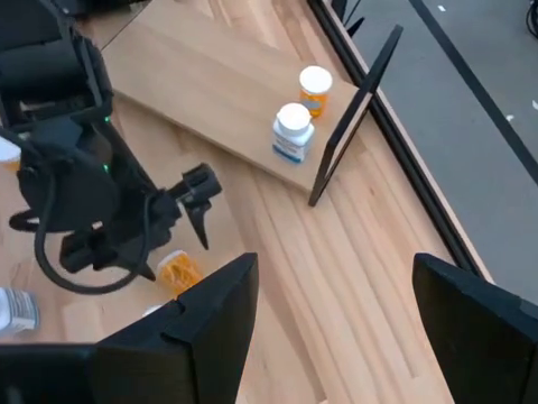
[request] How far does the white bottle at (294,129) sit to either side of the jaws?
[reply] Looks like 24 mm left.
[request] How far to go forward till I'm level with the white bottle at (294,129)?
[reply] 353 mm ahead.
